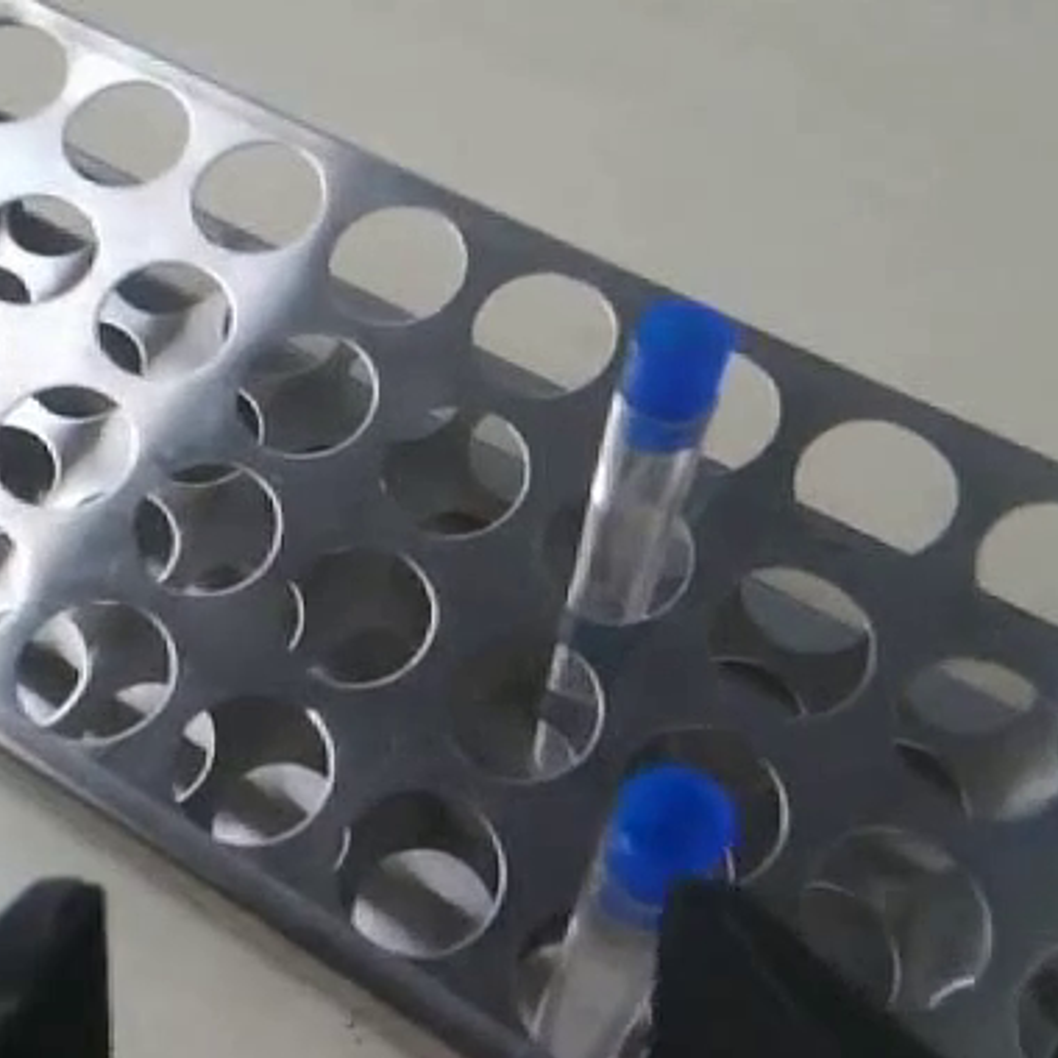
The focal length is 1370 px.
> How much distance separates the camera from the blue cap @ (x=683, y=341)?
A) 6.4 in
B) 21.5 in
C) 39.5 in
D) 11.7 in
A
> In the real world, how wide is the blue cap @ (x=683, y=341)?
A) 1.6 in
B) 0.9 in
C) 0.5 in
C
